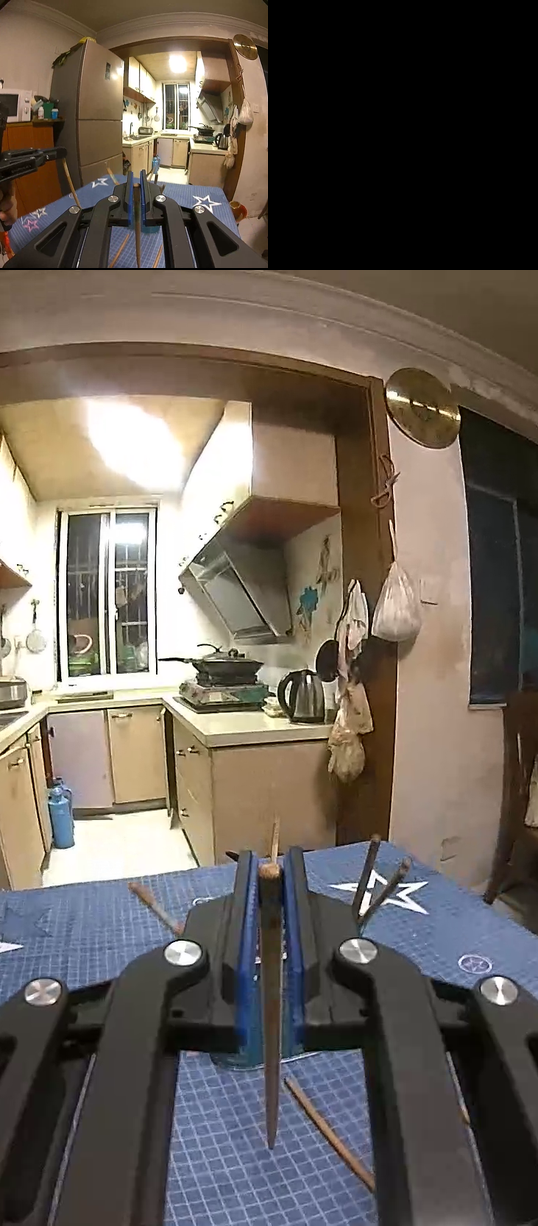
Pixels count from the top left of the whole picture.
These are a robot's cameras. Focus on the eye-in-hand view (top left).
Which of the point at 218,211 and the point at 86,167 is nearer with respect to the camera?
the point at 218,211

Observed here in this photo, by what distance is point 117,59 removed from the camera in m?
1.164

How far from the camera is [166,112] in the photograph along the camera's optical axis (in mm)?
3495

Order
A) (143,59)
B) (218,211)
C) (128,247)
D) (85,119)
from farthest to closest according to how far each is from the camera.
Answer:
(143,59)
(85,119)
(218,211)
(128,247)

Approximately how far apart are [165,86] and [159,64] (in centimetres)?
113.7

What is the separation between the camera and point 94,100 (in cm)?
95.8

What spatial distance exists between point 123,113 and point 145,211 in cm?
260.5

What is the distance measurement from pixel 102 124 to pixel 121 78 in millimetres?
558

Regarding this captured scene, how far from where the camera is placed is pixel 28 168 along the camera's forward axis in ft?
0.369

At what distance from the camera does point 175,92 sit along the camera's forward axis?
10.941 feet

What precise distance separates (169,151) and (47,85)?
9.047 ft

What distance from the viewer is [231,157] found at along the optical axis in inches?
41.15

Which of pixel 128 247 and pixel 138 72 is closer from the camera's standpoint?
pixel 128 247

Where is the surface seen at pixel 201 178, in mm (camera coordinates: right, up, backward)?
(858, -551, -1386)

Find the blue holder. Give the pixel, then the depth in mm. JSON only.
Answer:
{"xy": [150, 228], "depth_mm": 320}

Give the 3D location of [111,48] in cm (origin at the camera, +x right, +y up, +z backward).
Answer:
(-31.7, 119.9, -147.3)

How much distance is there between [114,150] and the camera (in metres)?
1.223

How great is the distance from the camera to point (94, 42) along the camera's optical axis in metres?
0.860
